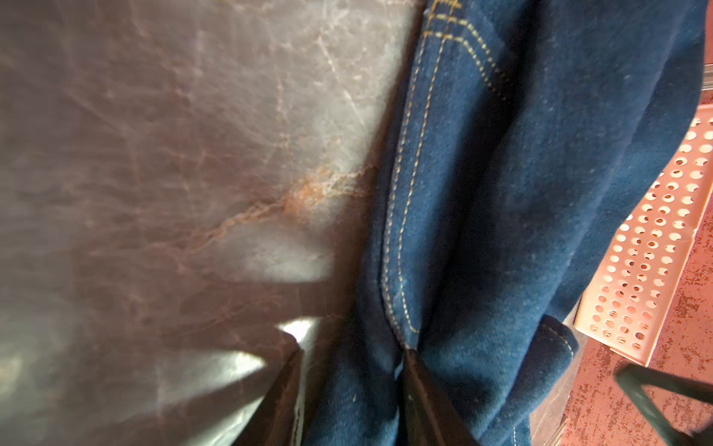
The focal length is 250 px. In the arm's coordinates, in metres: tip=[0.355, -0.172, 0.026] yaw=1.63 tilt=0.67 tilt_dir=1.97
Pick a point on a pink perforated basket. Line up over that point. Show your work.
Pink perforated basket: at (627, 298)
Where the gripper would land: (354, 362)
Error right in the image ≈ 0.429 m
Error up in the image ≈ -0.111 m, ignoring height (the point only appears above the landing spot because of the viewpoint)
Image right, in the arm's axes = (cos(yaw), sin(yaw)) = (cos(1.63), sin(1.63)) = (-0.059, 0.998)
Image up, in the arm's axes = (-sin(yaw), cos(yaw)) = (-0.998, -0.059)
Move = error right × image right + error up × image up = 0.429 × (-0.059, 0.998) + (-0.111) × (-0.998, -0.059) = (0.085, 0.435) m
New position = tip + move = (0.355, -0.172) + (0.085, 0.435) = (0.440, 0.263) m
Distance to move = √(0.085² + 0.435²) = 0.443 m
Lined up already (within 0.02 m)? 0.443 ≥ 0.02, so no
